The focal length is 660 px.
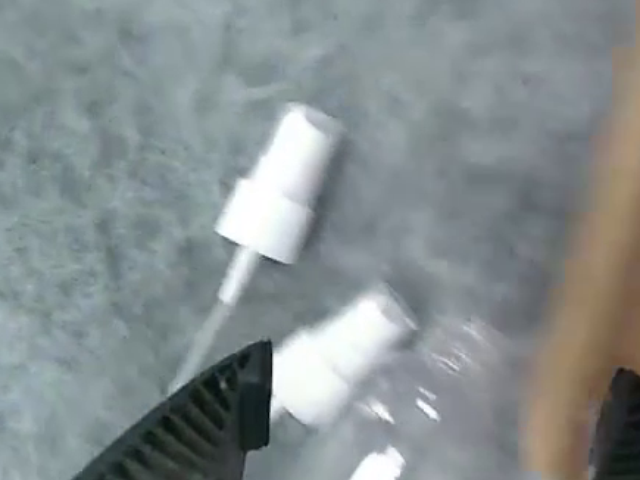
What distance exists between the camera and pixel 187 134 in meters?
0.213

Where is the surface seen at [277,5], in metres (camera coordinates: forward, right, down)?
(0.206, -0.013, -0.072)

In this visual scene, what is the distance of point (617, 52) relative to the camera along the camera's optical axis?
0.598 ft

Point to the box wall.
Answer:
[624, 200]

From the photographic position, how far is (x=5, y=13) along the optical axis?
0.232 metres

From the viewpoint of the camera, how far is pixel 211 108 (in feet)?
0.693

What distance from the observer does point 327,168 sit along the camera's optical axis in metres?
0.201

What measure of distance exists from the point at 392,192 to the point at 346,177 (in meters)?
0.015

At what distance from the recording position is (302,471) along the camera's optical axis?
200mm

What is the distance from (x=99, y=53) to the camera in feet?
0.729

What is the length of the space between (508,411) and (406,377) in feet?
0.099

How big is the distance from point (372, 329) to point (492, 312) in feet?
0.114

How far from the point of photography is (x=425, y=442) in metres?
0.192

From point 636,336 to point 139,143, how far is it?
0.161 m

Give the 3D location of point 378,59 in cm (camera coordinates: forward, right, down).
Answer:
(19.8, 1.7, -5.3)
